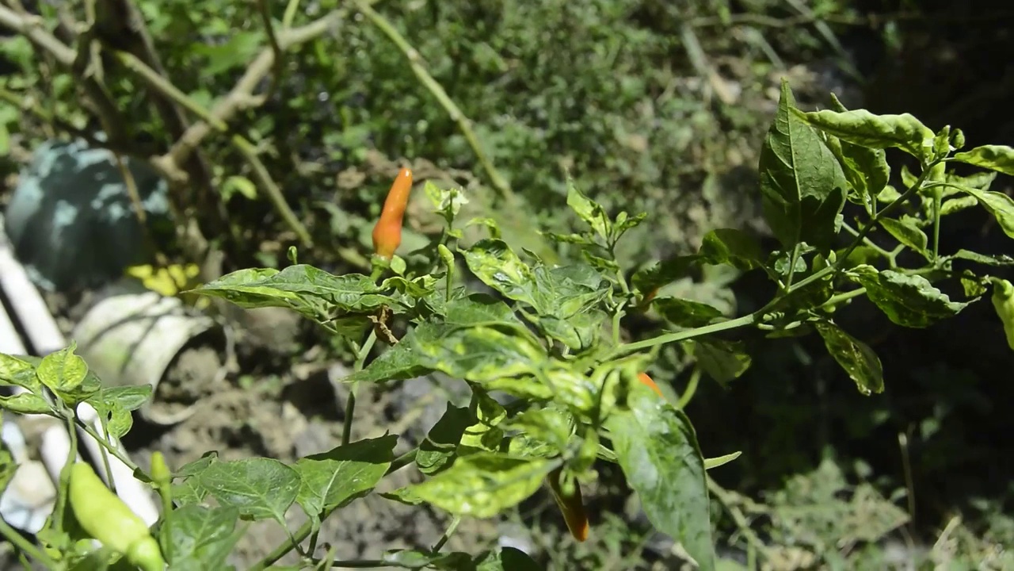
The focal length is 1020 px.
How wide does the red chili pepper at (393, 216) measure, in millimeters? around 10 millimeters
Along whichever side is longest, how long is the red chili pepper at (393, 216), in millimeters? around 43 millimeters
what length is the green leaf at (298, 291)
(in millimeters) around 69 millimeters
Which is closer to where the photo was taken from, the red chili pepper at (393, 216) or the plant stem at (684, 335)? the plant stem
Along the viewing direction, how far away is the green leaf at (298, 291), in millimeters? around 354 millimeters
